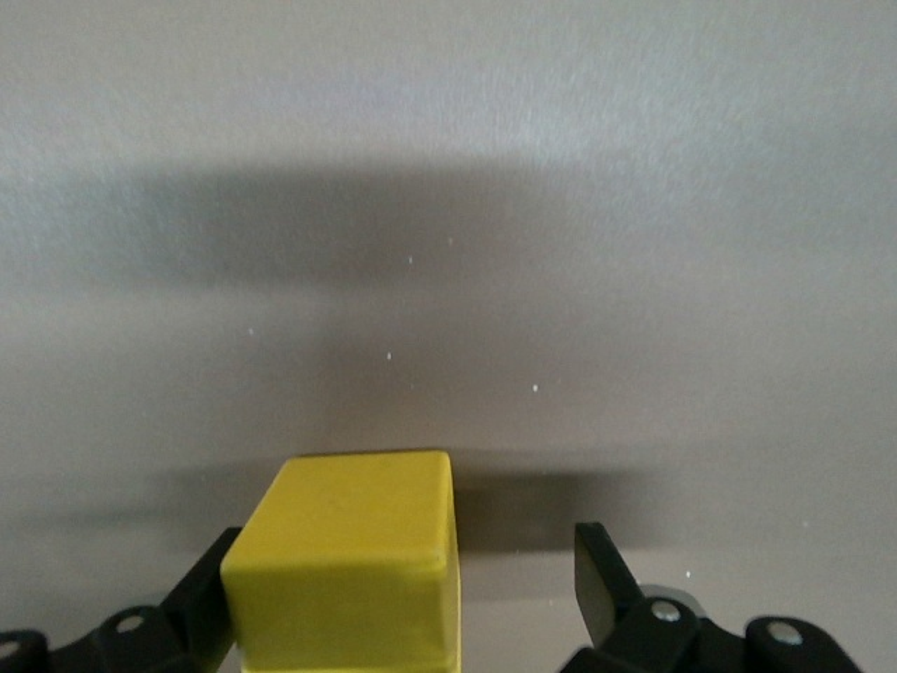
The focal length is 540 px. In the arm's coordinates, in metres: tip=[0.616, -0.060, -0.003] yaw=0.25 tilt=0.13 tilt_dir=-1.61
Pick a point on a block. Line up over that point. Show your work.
Block: at (348, 561)
Where the gripper would land: (416, 536)
Offset right in the image ≈ -0.010 m
Offset up in the image ≈ 0.024 m, ignoring height (the point only appears below the landing spot because of the viewpoint)
Image right, in the arm's axes = (cos(yaw), sin(yaw)) = (cos(0.25), sin(0.25)) = (0.969, 0.247)
Image up, in the arm's axes = (-sin(yaw), cos(yaw)) = (-0.247, 0.969)
Move = offset right * image right + offset up * image up = -0.010 * (0.969, 0.247) + 0.024 * (-0.247, 0.969) = (-0.016, 0.021) m
Target = tip + move = (0.616, -0.060) + (-0.016, 0.021) = (0.600, -0.039) m
Length of the move = sqrt((-0.016)^2 + 0.021^2) = 0.026 m
Lined up before moving (within 0.02 m)? 0.026 >= 0.02, so no
